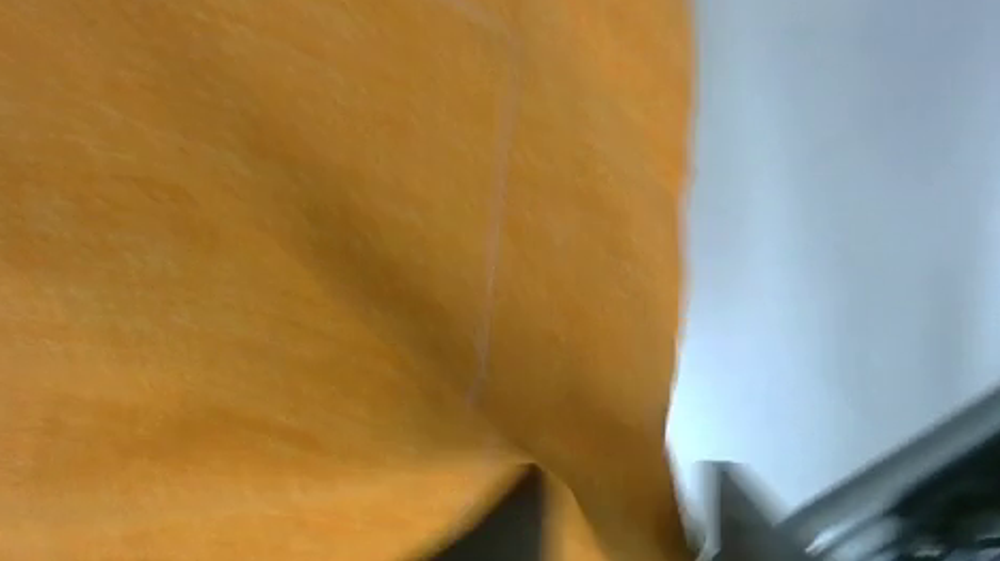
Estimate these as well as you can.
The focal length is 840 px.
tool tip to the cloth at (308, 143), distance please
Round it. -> 4 in.
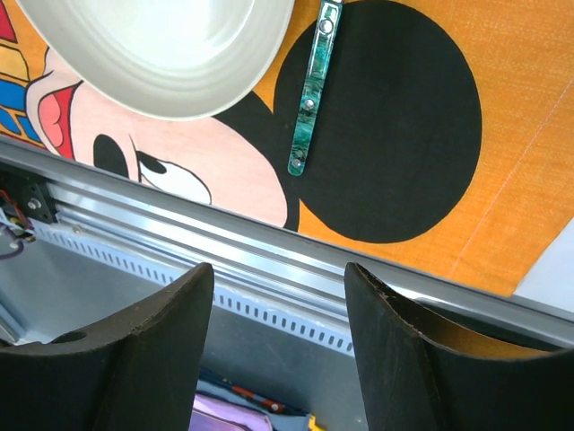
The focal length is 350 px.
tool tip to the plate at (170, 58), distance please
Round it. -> 7 in.
